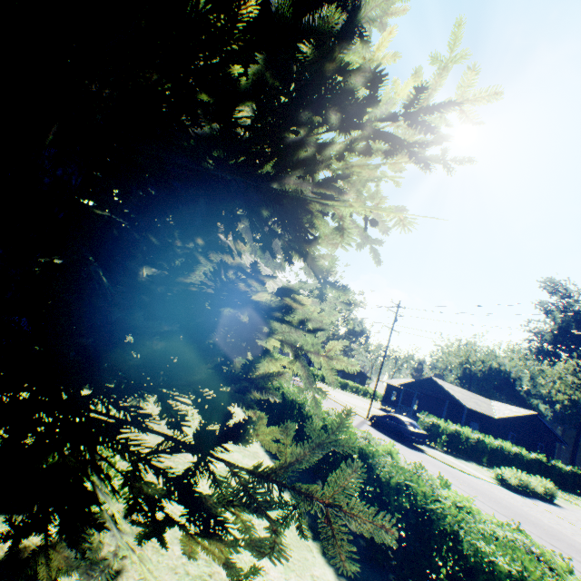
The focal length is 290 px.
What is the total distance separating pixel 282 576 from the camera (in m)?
4.39

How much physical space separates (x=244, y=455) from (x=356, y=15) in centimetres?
954

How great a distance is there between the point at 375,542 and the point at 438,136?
703 cm

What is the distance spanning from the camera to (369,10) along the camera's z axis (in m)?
2.81

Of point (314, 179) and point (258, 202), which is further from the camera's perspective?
point (314, 179)

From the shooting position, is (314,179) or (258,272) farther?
(314,179)

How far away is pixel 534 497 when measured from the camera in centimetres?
1859

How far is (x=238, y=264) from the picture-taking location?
187 inches

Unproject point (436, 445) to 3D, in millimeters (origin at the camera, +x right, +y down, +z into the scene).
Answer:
(12813, 13612, 25547)

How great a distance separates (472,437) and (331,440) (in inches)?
1223

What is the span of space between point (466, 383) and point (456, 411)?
112 feet

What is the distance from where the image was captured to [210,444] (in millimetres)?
2084

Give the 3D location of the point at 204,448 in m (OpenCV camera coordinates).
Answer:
(-0.61, 1.12, 2.05)

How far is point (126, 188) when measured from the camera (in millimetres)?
4527

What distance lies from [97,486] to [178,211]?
11.7 feet

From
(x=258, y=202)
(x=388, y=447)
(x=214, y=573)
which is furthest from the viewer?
(x=388, y=447)

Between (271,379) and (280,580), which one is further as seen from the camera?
(280,580)

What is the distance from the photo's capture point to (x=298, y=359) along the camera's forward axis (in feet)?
16.5

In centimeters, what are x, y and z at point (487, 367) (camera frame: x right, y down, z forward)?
(4267, 1665, 6306)

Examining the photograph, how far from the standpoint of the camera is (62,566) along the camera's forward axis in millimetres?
2789

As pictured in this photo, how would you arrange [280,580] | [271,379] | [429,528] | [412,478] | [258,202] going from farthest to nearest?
[412,478], [429,528], [280,580], [258,202], [271,379]

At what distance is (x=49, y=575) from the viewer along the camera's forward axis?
272cm

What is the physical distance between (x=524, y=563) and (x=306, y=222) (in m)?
4.96
